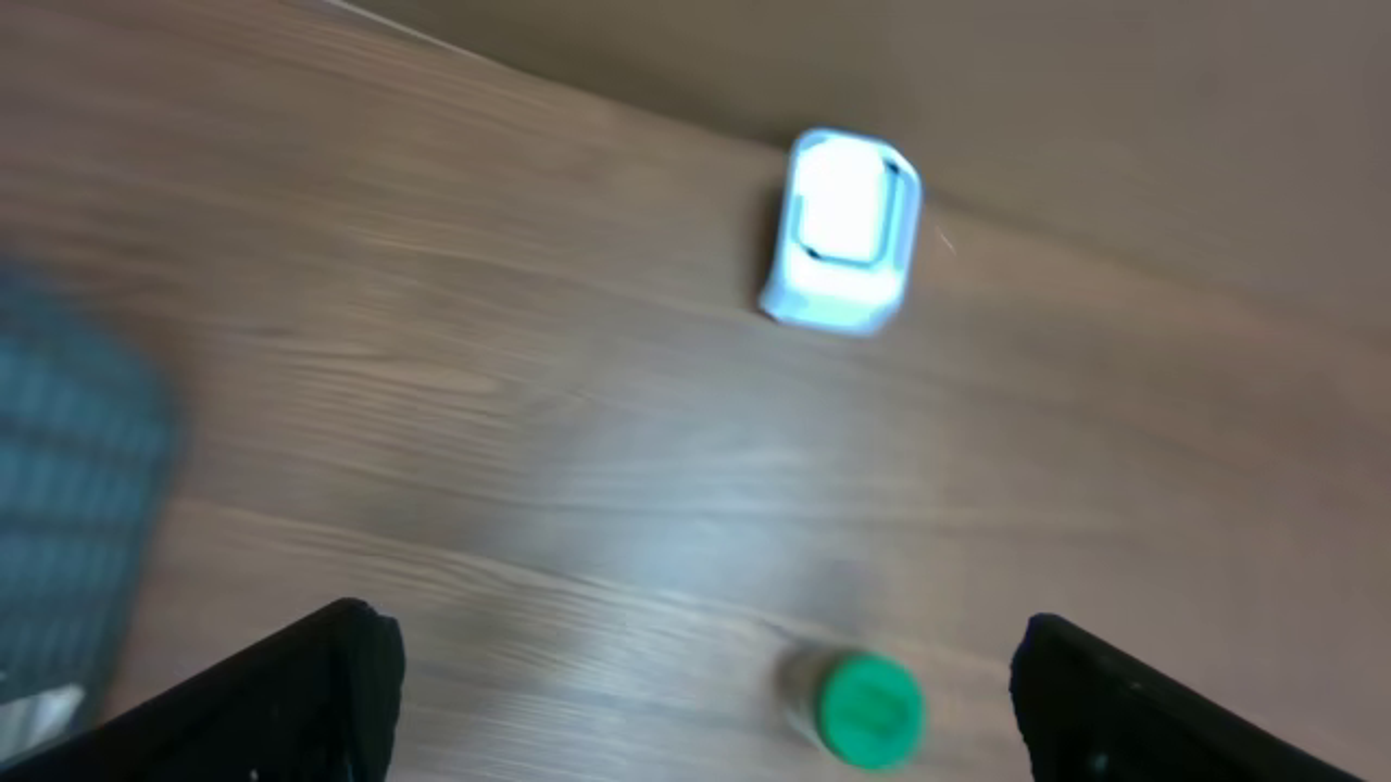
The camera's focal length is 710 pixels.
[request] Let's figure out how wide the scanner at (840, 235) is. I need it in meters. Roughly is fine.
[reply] Probably around 0.10 m.
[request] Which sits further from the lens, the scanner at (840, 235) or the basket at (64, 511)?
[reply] The scanner sits farther back.
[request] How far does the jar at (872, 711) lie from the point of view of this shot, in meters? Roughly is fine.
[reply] About 0.42 m.
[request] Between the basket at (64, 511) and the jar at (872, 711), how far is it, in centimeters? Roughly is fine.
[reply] Best guess: 44 cm.
